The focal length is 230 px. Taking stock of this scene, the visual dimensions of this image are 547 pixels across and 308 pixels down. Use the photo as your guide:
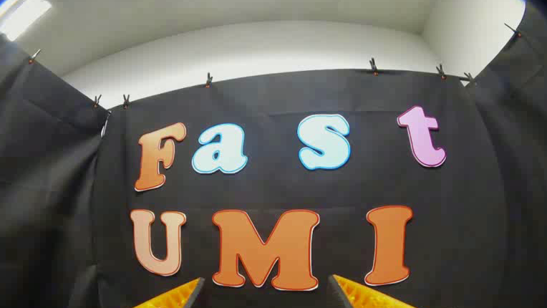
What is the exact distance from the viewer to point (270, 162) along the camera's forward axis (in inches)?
31.20

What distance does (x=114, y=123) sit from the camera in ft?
3.54

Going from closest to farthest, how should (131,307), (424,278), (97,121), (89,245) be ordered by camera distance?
(424,278) < (131,307) < (89,245) < (97,121)

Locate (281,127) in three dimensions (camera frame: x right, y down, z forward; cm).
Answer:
(2.8, -11.3, 84.8)

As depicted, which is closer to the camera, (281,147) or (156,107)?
(281,147)

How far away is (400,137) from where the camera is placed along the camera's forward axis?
2.478ft

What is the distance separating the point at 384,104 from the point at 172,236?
975 mm

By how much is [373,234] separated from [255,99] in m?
0.71

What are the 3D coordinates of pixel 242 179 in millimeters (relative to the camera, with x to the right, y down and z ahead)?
(-105, 97, 783)

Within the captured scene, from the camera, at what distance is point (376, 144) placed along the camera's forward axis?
75.7 cm

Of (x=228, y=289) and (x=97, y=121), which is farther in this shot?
(x=97, y=121)

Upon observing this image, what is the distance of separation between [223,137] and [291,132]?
25.7cm

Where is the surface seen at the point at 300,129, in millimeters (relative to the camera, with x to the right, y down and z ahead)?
(95, -102, 829)

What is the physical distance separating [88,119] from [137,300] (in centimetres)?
108.0

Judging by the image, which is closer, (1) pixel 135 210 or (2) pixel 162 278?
(2) pixel 162 278

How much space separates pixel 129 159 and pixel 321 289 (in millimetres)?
992

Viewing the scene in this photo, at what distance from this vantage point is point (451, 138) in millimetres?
723

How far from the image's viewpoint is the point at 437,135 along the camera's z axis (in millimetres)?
739

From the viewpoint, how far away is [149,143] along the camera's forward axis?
951 mm

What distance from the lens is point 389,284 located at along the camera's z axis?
542mm

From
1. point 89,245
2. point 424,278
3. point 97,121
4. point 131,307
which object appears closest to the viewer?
point 424,278

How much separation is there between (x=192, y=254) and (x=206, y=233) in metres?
0.10

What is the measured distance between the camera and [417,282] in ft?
1.71
